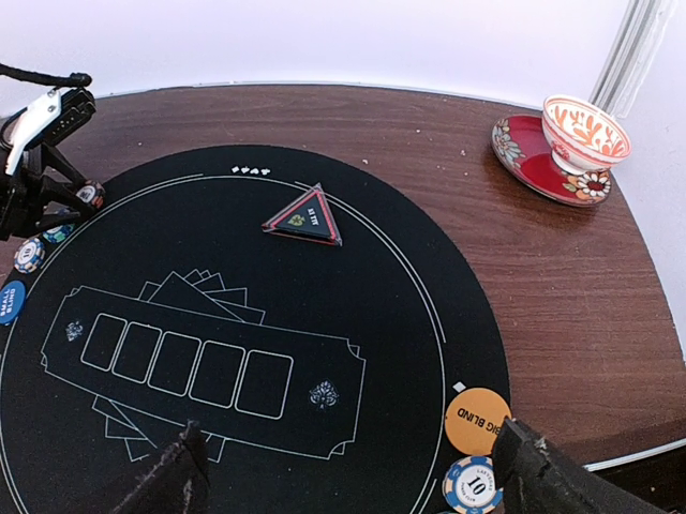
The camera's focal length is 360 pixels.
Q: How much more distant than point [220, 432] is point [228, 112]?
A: 205 mm
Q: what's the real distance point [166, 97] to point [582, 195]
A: 557 mm
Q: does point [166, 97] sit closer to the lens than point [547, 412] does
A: nope
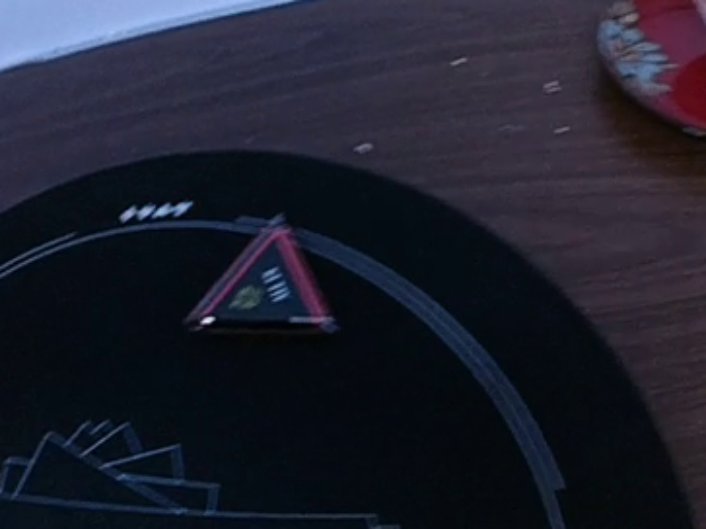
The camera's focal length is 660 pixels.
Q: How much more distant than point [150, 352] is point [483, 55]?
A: 83 mm
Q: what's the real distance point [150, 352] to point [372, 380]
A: 106 mm
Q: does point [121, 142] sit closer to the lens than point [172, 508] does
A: nope
